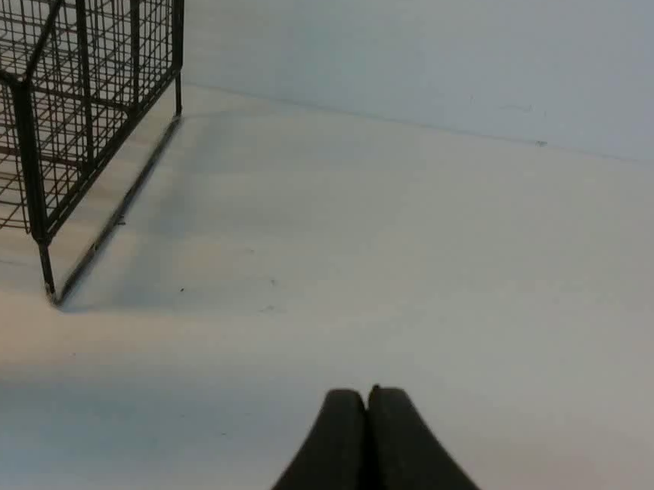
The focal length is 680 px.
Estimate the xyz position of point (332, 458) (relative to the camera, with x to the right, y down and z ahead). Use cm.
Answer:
(0.1, 2.8, 9.0)

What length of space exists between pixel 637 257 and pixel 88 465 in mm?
359

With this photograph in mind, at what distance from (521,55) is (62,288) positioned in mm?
375

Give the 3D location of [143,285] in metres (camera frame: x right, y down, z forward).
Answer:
(-0.094, 0.021, 0.352)

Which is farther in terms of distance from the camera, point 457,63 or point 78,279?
point 457,63

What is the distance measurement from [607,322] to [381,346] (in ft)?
0.459

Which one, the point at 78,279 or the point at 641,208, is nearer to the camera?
the point at 78,279

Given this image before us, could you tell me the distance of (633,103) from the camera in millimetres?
542

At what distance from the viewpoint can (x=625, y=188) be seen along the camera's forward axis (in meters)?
0.529

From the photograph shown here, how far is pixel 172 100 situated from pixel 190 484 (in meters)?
0.339

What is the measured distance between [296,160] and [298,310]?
6.33 inches

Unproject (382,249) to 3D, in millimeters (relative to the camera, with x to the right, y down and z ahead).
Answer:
(33, 3, 413)

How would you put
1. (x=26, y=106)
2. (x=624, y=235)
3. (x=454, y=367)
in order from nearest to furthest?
(x=26, y=106), (x=454, y=367), (x=624, y=235)

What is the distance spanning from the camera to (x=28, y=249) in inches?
14.15

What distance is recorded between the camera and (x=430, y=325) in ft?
1.189

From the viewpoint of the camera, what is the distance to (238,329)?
0.336 meters

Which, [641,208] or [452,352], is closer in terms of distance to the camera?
[452,352]

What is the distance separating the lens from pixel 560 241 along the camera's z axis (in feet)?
1.481

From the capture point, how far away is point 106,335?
0.319 metres

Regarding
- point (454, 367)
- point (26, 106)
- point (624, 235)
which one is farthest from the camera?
point (624, 235)

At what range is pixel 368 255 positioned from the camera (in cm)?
40.5

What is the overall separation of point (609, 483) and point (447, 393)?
0.256ft

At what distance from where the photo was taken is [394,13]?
1.696ft
